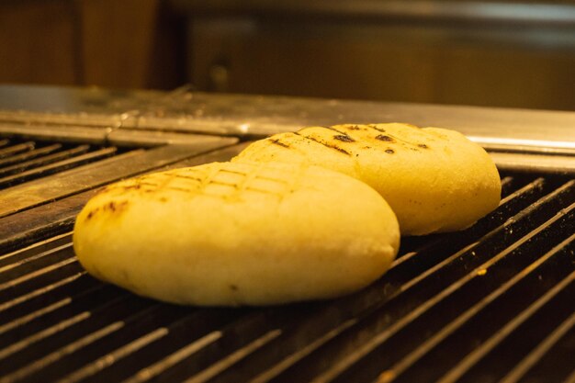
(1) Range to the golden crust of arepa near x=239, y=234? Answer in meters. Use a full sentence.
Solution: The camera depth at the golden crust of arepa near x=239, y=234 is 0.405 meters.
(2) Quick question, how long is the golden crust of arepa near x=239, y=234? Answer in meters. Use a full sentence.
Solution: Lengthwise, the golden crust of arepa near x=239, y=234 comes in at around 0.110 meters.
